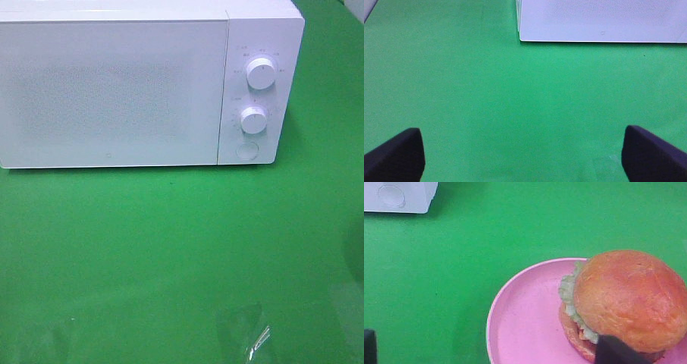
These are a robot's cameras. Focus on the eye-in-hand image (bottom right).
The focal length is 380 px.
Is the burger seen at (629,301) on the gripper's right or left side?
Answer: Right, no doubt.
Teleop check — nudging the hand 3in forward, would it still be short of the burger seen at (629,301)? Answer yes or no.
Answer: yes
